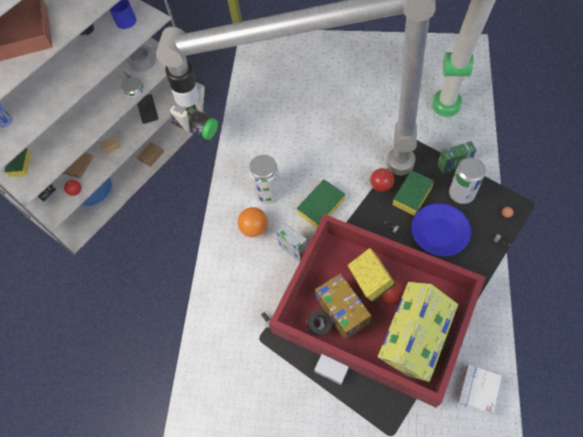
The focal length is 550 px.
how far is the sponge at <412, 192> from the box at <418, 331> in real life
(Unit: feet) 1.3 feet
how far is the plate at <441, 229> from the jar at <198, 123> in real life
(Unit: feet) 2.2 feet
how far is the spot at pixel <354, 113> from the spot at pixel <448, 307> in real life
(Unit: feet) 2.1 feet
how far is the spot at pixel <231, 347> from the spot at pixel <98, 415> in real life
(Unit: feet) 3.7 feet
